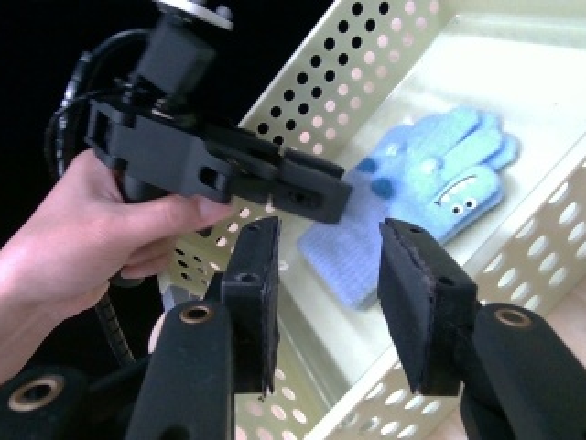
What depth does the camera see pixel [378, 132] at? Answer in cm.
30.6 cm.
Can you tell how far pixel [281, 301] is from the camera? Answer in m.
0.289 m.
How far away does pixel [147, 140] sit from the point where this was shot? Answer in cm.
18.4 cm.
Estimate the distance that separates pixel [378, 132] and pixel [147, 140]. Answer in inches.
7.2 in.
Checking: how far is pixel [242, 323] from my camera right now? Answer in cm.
7.4 cm.
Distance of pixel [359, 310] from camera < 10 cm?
No.
